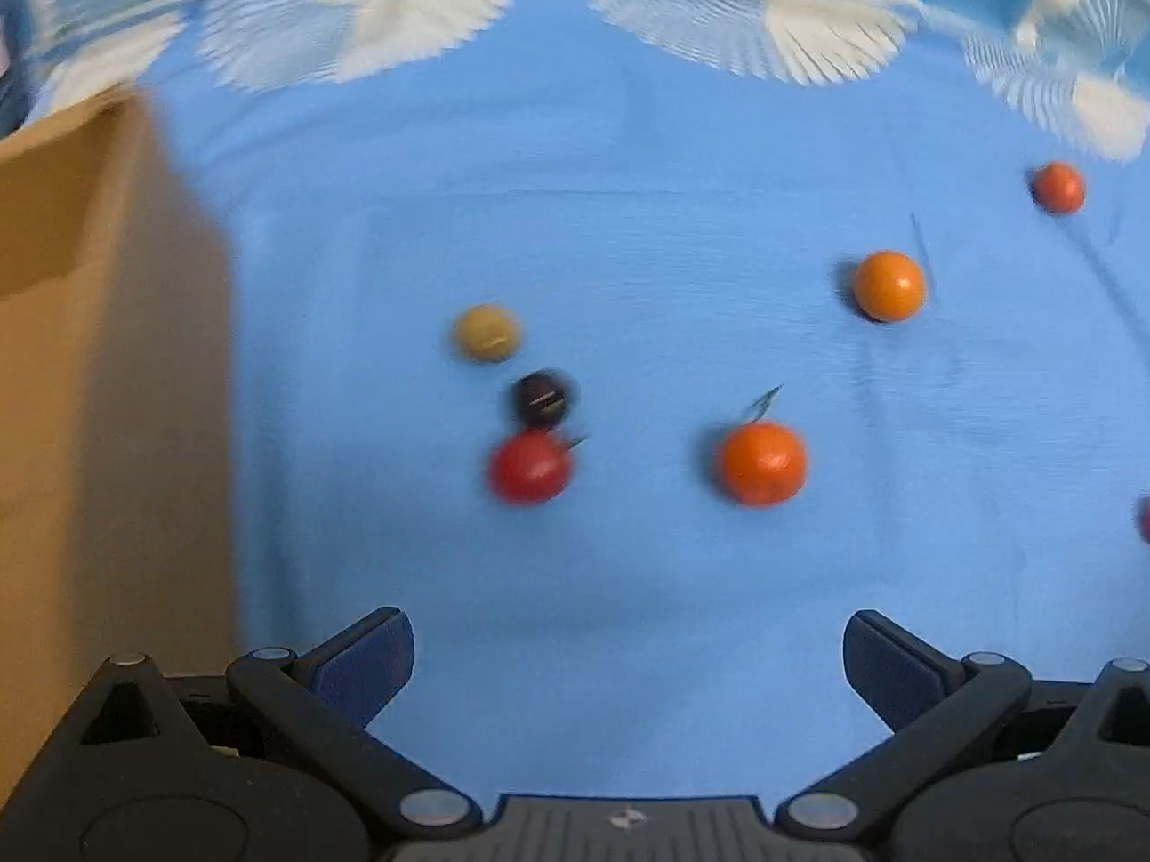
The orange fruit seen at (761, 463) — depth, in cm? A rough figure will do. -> 26 cm
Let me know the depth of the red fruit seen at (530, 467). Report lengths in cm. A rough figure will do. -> 26 cm
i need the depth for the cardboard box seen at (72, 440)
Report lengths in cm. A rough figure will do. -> 14 cm
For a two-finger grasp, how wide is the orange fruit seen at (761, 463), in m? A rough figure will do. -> 0.04 m
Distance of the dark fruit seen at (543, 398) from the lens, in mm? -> 274 mm
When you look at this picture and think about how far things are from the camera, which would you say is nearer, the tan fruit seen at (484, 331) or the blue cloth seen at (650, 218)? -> the tan fruit
